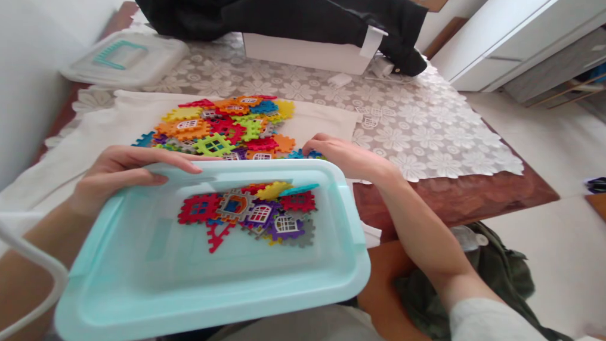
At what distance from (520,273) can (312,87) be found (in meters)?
0.936

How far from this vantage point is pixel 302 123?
1.342ft

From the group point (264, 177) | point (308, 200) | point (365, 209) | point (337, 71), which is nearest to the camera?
point (264, 177)

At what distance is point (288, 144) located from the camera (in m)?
0.376

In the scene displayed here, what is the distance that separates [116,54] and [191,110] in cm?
29.1

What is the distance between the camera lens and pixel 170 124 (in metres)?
0.324

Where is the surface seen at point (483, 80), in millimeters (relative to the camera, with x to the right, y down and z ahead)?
(1934, -1281, 1829)

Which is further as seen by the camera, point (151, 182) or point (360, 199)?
point (360, 199)

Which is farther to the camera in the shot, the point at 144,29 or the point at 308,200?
the point at 144,29

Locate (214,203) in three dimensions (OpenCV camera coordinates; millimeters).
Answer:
(-132, 64, 296)

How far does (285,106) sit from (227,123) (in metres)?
0.139

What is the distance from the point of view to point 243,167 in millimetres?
250

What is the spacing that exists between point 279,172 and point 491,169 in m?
0.523

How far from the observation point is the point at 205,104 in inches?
13.68

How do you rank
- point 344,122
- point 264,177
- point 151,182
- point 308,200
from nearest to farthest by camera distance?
1. point 151,182
2. point 264,177
3. point 308,200
4. point 344,122

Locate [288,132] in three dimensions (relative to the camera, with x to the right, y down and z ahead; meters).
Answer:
(-0.031, -0.110, 0.394)

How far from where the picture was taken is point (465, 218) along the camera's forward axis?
387 millimetres

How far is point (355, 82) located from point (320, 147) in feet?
1.204

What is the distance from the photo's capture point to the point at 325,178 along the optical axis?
0.264 m

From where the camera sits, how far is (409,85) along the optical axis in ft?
1.789

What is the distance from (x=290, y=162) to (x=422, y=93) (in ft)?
1.847

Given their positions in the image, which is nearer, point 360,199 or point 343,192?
point 343,192

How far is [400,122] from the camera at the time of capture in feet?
1.535
